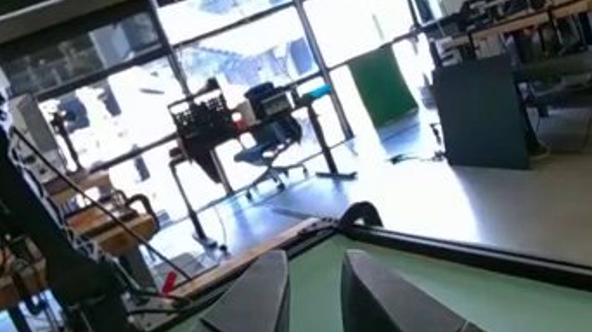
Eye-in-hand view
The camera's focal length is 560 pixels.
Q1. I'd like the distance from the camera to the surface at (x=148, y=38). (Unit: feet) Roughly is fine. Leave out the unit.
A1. 13

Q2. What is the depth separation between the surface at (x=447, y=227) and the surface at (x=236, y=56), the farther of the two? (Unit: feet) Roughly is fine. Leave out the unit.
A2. 5

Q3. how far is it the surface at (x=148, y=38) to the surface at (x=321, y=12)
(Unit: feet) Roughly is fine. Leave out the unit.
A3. 4

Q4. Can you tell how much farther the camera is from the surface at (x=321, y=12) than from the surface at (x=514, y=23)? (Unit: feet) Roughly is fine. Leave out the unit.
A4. 4

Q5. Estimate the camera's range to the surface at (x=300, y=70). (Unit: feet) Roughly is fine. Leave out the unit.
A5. 13

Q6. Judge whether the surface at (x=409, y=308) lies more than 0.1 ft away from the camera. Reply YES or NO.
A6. YES.

